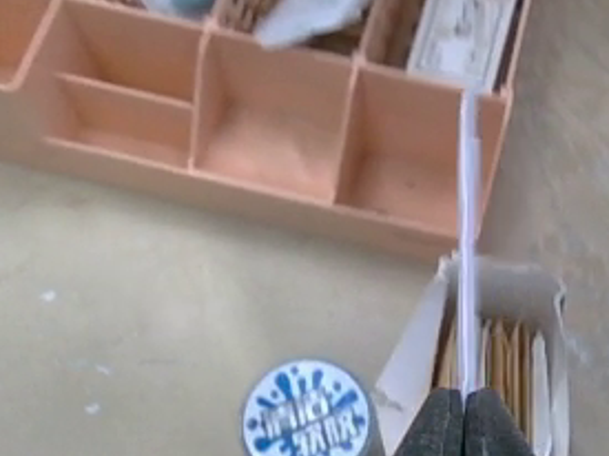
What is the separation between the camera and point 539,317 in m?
0.374

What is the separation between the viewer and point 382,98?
0.487 m

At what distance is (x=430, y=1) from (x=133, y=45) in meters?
0.177

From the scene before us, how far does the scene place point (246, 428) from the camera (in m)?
0.406

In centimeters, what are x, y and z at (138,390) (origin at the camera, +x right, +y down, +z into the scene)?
(-8.8, 8.9, 49.1)

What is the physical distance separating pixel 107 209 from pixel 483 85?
0.764 ft

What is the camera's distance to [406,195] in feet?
1.742

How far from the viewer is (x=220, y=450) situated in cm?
47.3

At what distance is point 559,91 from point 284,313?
0.232 m

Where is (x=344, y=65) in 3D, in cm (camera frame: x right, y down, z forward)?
(2.3, -8.5, 47.2)

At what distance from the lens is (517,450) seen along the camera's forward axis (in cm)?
10.6

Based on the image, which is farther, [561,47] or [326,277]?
[561,47]

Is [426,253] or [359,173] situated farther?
[359,173]

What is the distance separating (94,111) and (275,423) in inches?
8.74

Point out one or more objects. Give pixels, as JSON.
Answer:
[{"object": "thin pale sheet", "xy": [468, 193]}]

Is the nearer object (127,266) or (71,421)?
(71,421)

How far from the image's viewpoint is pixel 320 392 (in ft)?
1.350

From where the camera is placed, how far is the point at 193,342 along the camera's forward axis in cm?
50.1
